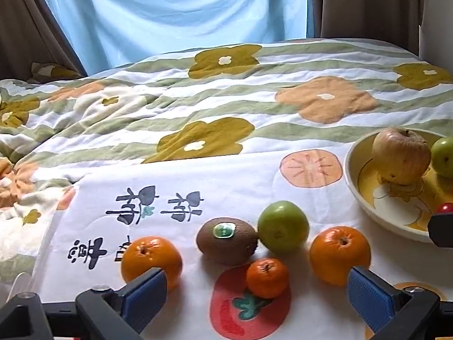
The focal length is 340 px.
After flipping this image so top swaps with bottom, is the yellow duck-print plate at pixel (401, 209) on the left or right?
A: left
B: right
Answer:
B: right
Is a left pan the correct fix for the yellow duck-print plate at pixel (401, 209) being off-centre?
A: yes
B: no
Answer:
B: no
